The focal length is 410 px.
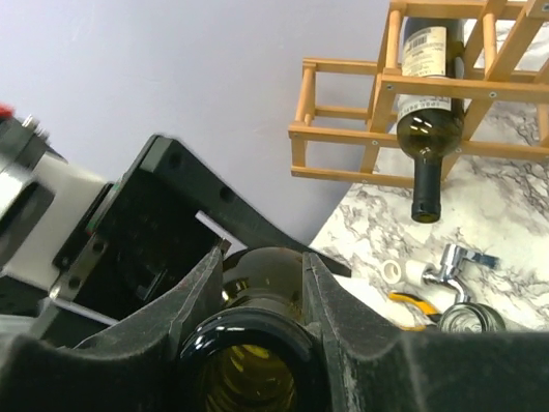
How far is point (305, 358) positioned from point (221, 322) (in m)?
0.019

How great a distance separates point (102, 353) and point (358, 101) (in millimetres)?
729

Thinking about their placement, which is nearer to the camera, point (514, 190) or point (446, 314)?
point (446, 314)

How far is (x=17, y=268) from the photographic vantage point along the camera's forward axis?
0.611 feet

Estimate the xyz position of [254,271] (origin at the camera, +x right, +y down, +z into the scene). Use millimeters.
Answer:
(-8, 25, 156)

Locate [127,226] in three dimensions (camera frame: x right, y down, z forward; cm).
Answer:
(-7.3, 1.0, 20.4)

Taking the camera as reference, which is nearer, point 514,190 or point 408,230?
point 514,190

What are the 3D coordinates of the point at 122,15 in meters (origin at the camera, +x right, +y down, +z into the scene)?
(-0.208, -0.262, 0.557)

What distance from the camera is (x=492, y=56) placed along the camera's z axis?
1.396ft

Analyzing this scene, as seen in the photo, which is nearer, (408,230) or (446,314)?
(446,314)

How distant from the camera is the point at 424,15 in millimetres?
478

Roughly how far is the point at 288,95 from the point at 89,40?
1.021 feet

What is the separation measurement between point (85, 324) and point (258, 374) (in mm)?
128

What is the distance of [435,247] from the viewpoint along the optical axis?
57.5 centimetres

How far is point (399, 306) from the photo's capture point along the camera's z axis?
0.582 meters

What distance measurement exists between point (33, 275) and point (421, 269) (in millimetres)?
467

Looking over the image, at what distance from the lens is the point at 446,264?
20.60 inches

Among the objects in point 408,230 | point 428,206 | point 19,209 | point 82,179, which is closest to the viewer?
point 19,209

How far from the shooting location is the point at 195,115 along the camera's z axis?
64.9cm

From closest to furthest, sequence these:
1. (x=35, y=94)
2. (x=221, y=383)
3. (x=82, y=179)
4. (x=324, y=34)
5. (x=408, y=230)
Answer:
1. (x=221, y=383)
2. (x=82, y=179)
3. (x=35, y=94)
4. (x=408, y=230)
5. (x=324, y=34)

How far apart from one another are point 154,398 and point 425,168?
0.417 m

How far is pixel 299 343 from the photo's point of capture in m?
0.083

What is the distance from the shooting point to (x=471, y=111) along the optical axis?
45.0cm
